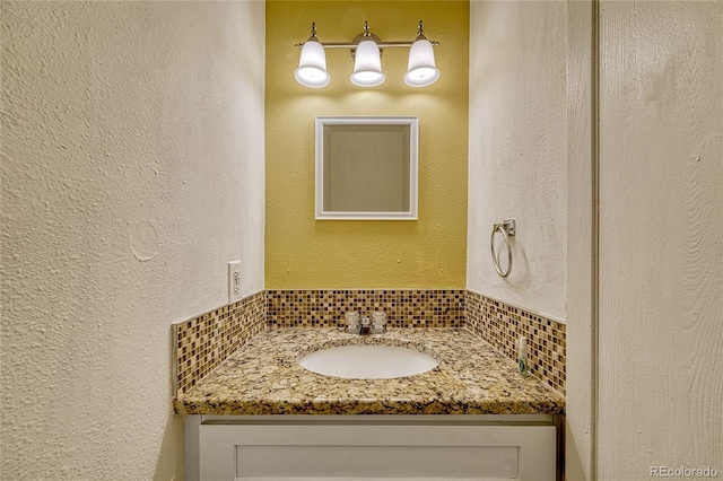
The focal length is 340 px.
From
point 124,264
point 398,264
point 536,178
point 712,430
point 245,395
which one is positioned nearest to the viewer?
point 712,430

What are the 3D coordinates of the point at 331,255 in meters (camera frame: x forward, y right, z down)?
(1.42, -0.12, 0.06)

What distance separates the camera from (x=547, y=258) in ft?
2.74

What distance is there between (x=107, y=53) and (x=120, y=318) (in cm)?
43

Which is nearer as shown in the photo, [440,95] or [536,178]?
[536,178]

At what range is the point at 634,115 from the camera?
1.83 feet

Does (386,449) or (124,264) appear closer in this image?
(124,264)

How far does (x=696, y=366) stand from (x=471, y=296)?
881 millimetres

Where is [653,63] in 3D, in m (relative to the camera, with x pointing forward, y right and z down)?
(0.52, 0.45, -0.27)

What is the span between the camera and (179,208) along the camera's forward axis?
2.46 ft

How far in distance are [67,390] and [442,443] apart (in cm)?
69

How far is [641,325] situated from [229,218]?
1.01 metres

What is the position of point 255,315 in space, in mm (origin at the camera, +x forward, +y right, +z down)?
(1256, -391, 278)

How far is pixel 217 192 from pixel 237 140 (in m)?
0.25

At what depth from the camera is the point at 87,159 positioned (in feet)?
1.64

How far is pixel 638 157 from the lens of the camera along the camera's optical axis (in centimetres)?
55

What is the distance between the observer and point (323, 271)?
141 cm

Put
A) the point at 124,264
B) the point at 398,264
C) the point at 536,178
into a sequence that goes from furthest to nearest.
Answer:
the point at 398,264 → the point at 536,178 → the point at 124,264

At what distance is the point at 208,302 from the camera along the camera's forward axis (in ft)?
2.93

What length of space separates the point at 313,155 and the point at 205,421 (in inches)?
40.1

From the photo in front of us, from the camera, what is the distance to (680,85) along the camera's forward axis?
1.57 feet

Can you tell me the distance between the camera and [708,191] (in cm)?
44

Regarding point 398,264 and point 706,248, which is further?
point 398,264
